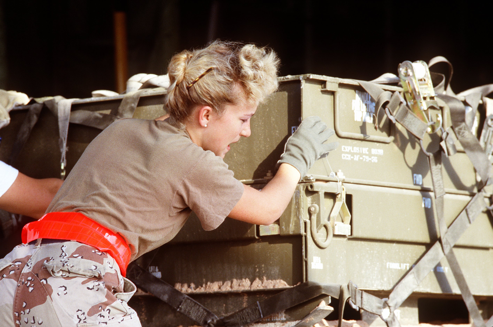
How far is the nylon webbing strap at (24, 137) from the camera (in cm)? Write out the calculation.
Endpoints: (38, 103), (10, 164)
Physical size ≈ 35.2 cm
Size in pixels = √((38 − 10)² + (164 − 103)²) = 67 px
Focal length ≈ 1050 px
Distance = focal length × physical size ÷ size in pixels = 1050 × 35.2 ÷ 67 = 551.6 cm
